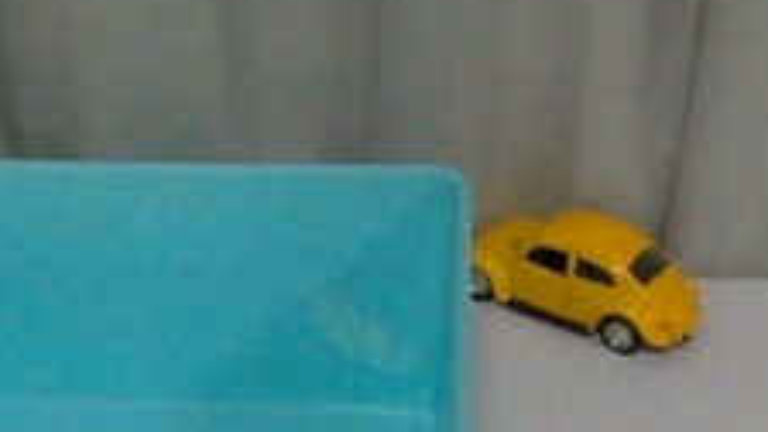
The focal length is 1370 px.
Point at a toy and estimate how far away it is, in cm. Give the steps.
Pixel: (588, 272)
Endpoints: (570, 324), (611, 218)
Size in pixels = √((611 − 570)² + (324 − 218)²) = 114 px
True size ≈ 4.7 cm
Depth = focal length × true size / size in pixels = 1370 × 4.7 / 114 = 56.5 cm
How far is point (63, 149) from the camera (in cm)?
57.9
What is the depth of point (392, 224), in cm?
48.7
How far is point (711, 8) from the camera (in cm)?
53.2
